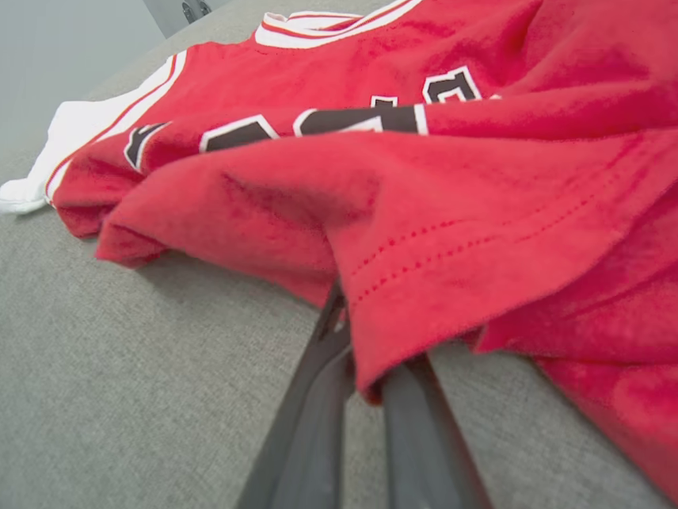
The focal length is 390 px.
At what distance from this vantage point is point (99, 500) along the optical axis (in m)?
0.13

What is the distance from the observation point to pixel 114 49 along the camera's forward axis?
2.425 ft

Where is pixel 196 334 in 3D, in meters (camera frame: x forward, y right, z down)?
(0.155, -0.056, 0.031)

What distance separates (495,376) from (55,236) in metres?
0.25

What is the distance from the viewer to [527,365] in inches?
4.21

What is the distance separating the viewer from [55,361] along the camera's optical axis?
0.577ft

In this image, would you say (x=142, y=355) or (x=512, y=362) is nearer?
(x=512, y=362)

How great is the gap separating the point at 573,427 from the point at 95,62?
0.90m

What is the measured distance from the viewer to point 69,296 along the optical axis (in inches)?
7.79

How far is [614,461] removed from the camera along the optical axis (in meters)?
0.09

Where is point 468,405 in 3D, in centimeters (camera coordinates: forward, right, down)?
(10.6, 3.6, 4.1)

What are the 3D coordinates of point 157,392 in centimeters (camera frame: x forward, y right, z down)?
(14.7, -6.8, 5.2)

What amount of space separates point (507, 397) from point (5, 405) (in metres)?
0.21

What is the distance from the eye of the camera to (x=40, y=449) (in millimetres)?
155

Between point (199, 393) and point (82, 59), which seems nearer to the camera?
point (199, 393)

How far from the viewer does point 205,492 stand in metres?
0.12

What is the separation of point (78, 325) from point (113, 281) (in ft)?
0.08

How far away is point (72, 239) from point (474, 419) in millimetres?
233

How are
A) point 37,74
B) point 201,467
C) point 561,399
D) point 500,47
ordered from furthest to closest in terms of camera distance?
1. point 37,74
2. point 500,47
3. point 201,467
4. point 561,399

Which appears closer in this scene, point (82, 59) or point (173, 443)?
point (173, 443)

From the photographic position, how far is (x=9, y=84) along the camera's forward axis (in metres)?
0.64

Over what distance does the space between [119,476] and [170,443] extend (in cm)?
2.2

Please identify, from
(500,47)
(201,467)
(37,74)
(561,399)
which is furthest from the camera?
(37,74)
